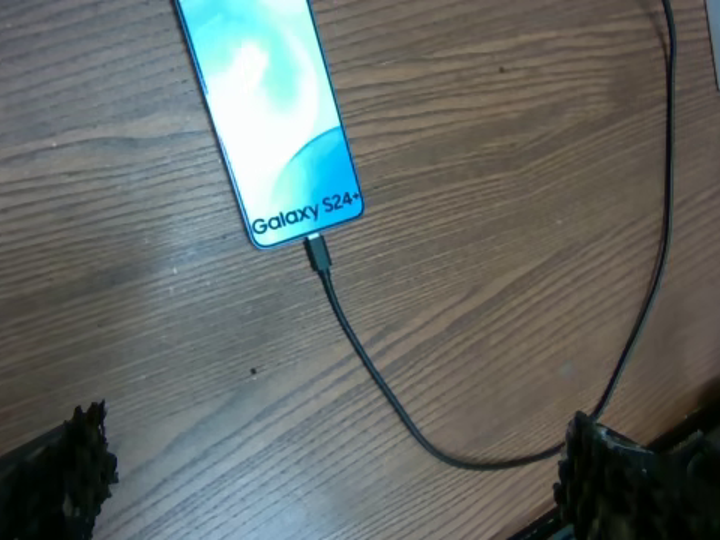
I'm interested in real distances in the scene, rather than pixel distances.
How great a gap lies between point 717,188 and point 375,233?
0.357 m

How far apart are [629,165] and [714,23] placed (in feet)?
0.519

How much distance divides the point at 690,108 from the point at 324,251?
0.368 metres

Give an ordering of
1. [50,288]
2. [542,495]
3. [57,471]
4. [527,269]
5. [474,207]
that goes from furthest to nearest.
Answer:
[542,495] → [527,269] → [474,207] → [50,288] → [57,471]

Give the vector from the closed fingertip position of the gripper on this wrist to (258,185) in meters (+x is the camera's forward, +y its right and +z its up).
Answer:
(0.184, -0.053, 0.083)

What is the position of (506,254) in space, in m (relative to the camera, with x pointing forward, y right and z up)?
(0.367, 0.108, 0.012)

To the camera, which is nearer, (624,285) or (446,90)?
(446,90)

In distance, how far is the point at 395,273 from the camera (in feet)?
1.080

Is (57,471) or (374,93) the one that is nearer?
(57,471)

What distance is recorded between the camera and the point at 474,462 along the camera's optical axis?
0.370 metres

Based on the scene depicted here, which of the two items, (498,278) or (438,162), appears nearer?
(438,162)

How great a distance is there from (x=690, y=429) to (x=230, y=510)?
1.360ft

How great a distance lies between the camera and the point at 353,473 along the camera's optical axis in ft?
1.077

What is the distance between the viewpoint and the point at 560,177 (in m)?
0.383

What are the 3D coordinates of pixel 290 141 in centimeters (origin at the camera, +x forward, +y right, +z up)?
(28.5, -4.1, 7.5)

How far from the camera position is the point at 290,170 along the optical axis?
286mm

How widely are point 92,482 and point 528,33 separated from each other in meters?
0.386

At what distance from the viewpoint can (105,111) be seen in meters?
0.249

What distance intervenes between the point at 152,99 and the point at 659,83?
407 mm

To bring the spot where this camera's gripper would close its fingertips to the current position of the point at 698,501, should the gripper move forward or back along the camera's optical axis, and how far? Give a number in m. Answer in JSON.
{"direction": "back", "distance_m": 0.029}

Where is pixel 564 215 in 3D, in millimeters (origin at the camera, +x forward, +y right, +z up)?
(388, 160, 43)

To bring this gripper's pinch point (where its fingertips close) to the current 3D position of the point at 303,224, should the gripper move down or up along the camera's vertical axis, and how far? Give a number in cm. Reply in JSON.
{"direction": "up", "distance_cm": 6.1}

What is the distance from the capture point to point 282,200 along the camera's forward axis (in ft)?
0.935

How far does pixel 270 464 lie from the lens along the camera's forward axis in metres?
0.303

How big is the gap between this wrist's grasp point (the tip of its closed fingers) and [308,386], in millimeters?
220

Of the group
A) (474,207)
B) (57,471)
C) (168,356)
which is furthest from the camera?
(474,207)

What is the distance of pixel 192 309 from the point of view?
27.6cm
